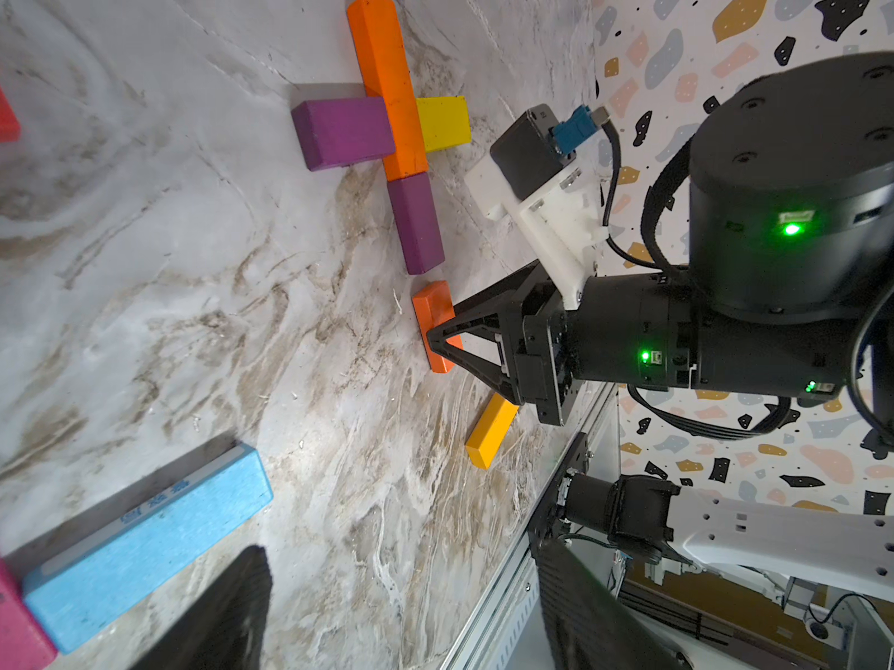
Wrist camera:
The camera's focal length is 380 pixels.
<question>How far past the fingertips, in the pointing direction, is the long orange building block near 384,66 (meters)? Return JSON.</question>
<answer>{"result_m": 0.209}</answer>
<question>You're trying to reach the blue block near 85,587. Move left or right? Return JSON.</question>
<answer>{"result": "left"}</answer>
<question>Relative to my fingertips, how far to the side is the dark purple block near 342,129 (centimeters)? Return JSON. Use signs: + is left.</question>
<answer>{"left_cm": 3.4}</answer>
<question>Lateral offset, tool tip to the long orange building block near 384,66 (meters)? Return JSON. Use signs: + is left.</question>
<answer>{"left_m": 0.012}</answer>
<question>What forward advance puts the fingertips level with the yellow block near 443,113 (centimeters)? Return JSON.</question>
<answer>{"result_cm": 24.6}</answer>
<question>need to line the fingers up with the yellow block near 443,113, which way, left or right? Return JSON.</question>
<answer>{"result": "right"}</answer>
